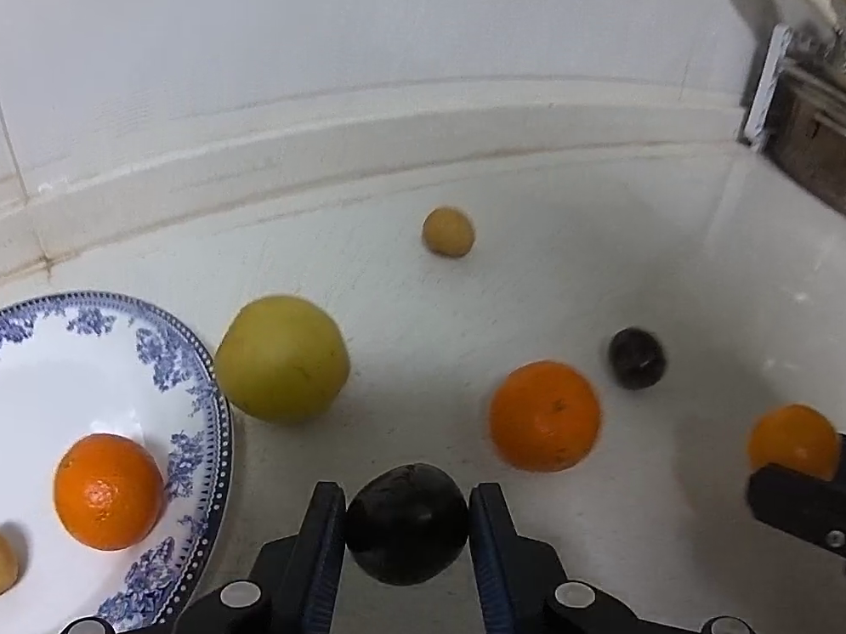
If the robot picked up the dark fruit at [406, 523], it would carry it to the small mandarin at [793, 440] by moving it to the right in the frame.
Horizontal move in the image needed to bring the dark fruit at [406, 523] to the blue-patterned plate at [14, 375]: left.
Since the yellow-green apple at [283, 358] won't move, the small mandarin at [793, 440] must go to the left in the image to meet it.
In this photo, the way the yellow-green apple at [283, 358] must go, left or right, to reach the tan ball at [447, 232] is right.
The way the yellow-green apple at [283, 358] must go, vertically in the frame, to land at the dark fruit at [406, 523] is down.
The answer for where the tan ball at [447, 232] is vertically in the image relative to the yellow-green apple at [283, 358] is up.
